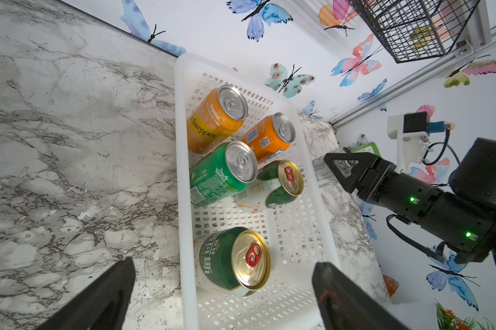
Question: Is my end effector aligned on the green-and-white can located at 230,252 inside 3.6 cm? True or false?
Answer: False

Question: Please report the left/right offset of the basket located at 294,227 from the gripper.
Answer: Right 12.9 cm

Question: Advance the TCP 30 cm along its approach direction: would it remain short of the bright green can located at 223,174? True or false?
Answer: False

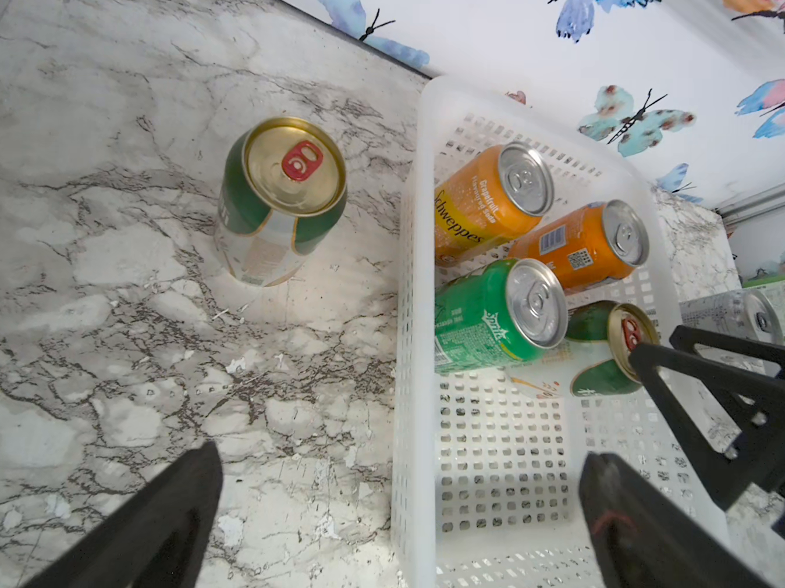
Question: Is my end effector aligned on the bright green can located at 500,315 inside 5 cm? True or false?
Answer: False

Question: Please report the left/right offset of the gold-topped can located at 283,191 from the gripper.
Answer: Left 5.7 cm

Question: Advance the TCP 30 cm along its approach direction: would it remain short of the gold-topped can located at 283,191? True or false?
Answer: False

